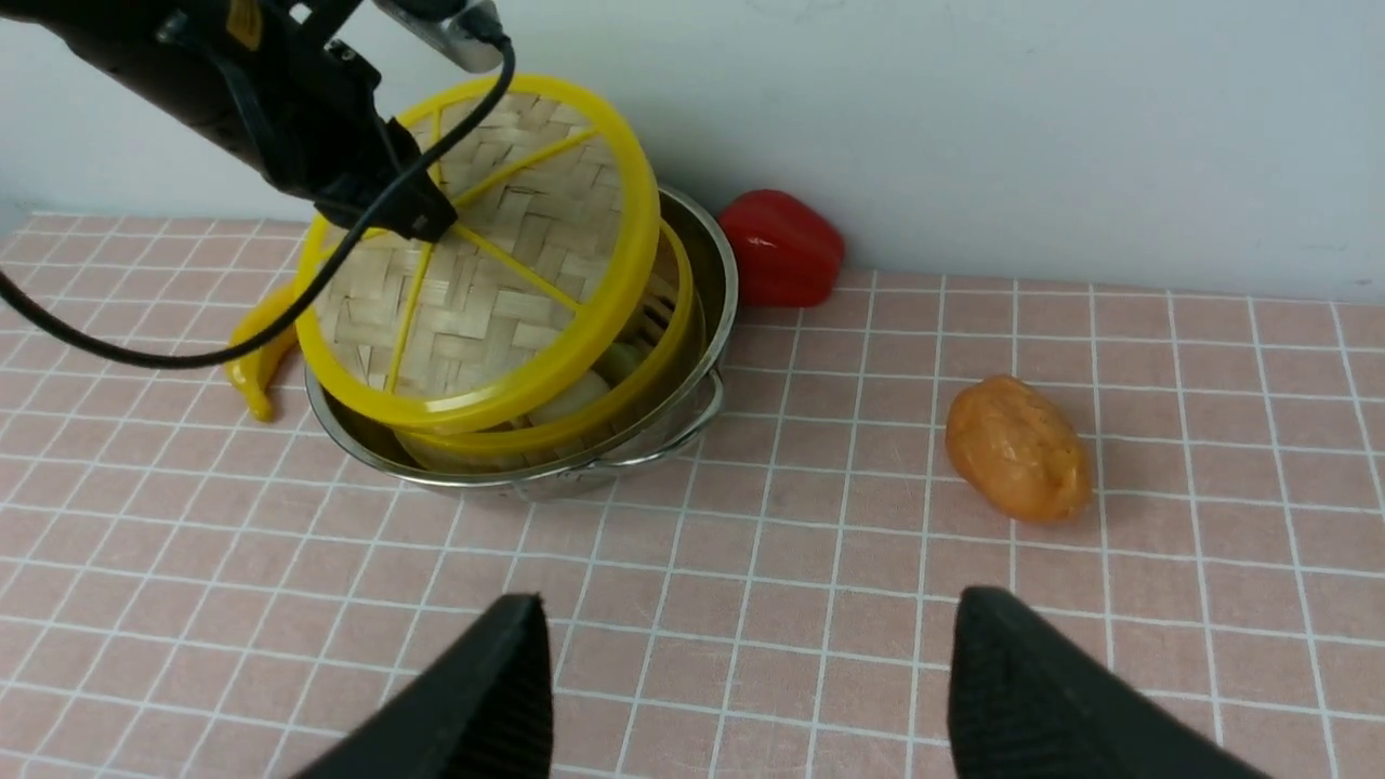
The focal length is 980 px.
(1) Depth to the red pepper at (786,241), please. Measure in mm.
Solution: About 654 mm.
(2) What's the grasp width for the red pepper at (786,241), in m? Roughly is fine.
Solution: About 0.07 m.
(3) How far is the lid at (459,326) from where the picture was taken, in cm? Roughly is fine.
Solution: About 53 cm.
